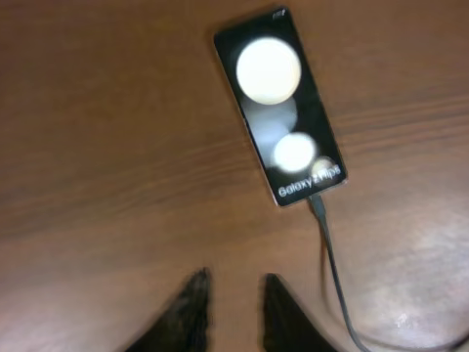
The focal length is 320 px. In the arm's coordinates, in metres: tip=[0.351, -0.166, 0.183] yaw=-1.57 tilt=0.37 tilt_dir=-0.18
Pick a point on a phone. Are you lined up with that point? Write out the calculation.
Phone: at (259, 49)
Where the gripper would land: (225, 194)
Offset right in the image ≈ 0.028 m
Offset up in the image ≈ 0.128 m
Image right, in the arm's axes = (cos(yaw), sin(yaw)) = (cos(-1.57), sin(-1.57)) = (0.001, -1.000)
Image up, in the arm's axes = (-sin(yaw), cos(yaw)) = (1.000, 0.001)
Move = offset right × image right + offset up × image up = 0.028 × (0.001, -1.000) + 0.128 × (1.000, 0.001) = (0.128, -0.028) m
New position = tip + move = (0.351, -0.166) + (0.128, -0.028) = (0.479, -0.194) m
Distance to move = √(0.128² + (-0.028)²) = 0.131 m
Lined up (within 0.02 m)? 0.131 ≥ 0.02, so no
